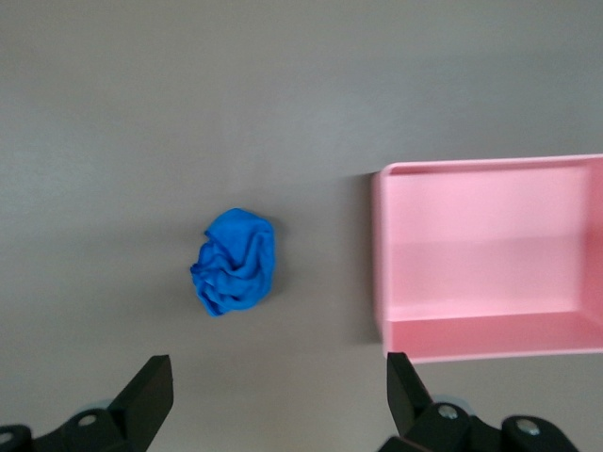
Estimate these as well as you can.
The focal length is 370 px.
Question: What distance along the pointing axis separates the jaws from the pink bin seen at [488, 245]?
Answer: 34.9 cm.

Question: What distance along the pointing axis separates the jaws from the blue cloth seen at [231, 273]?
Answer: 30.3 cm.

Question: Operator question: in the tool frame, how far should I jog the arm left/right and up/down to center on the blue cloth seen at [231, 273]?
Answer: 7.9 cm left; 3.5 cm down.

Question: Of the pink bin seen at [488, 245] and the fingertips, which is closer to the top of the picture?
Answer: The pink bin seen at [488, 245].

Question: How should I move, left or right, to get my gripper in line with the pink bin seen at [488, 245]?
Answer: Right.

